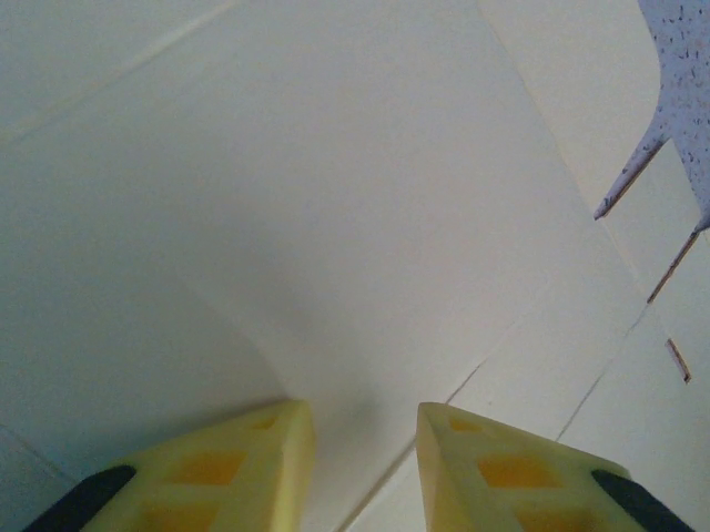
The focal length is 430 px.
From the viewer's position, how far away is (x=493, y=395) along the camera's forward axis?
11.7cm

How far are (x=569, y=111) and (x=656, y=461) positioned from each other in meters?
0.12

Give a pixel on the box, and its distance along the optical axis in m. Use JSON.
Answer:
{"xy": [366, 200], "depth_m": 0.099}

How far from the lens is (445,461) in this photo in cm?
6.6

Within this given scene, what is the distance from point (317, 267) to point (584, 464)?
0.196ft

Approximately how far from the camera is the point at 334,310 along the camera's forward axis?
9.6 cm

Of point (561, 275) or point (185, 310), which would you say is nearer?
point (185, 310)

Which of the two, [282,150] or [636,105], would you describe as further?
[636,105]

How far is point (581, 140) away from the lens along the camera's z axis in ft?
0.43

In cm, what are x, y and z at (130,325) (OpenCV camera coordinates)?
(-4.1, 1.1, 7.9)

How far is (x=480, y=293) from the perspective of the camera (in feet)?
0.38

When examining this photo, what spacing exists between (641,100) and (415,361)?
120mm

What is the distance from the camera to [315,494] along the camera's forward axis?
95mm

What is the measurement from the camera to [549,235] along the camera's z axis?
0.410 ft

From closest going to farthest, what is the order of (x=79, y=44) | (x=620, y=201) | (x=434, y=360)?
(x=79, y=44), (x=434, y=360), (x=620, y=201)

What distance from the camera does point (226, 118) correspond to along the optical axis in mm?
85

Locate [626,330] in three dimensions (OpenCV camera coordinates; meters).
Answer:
(0.089, 0.022, 0.141)

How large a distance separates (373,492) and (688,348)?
13.3cm
